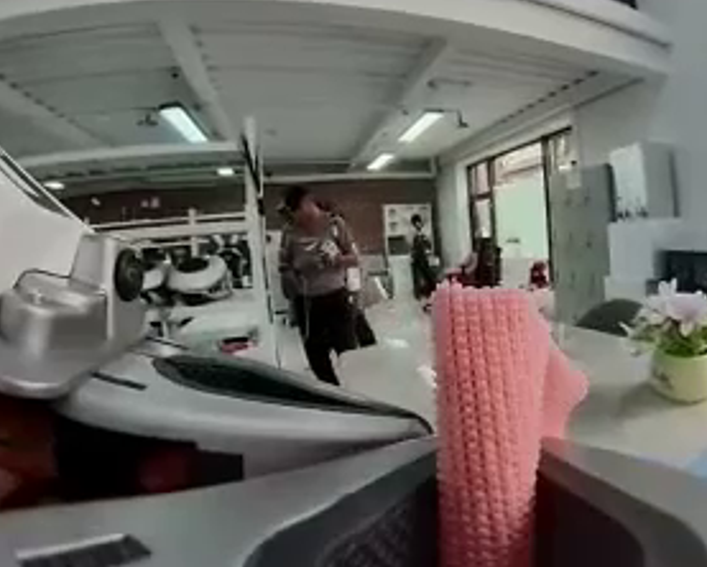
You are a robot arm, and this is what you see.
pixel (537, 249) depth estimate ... 4.57 m
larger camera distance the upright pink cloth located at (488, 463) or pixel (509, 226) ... Pixel (509, 226)
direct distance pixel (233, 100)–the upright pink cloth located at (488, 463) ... 4.62 m
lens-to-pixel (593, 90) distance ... 3.20 m
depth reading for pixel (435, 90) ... 3.86 m
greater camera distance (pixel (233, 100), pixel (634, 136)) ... Pixel (233, 100)
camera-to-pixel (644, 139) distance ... 2.73 m
